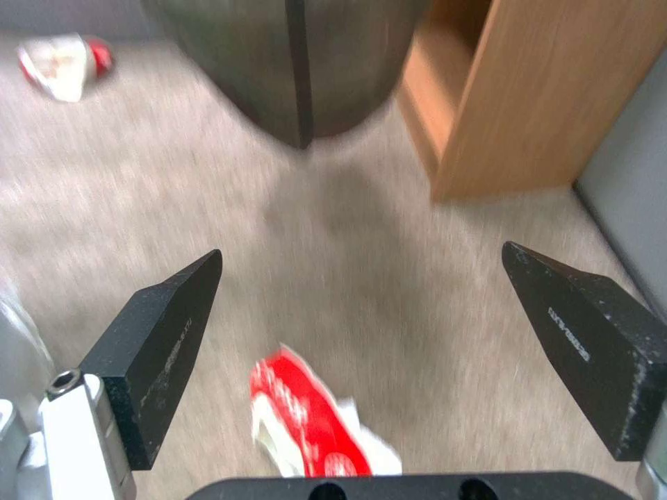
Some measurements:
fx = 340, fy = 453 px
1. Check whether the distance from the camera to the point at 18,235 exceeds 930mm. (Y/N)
N.
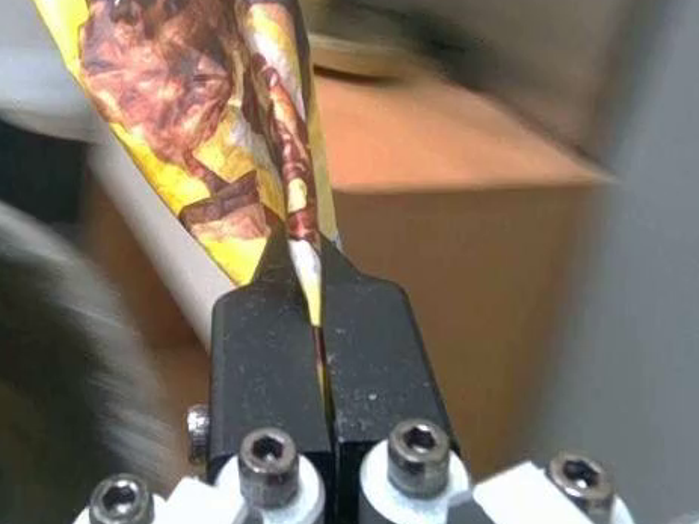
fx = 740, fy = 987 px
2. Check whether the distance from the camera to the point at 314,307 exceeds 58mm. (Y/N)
Y.
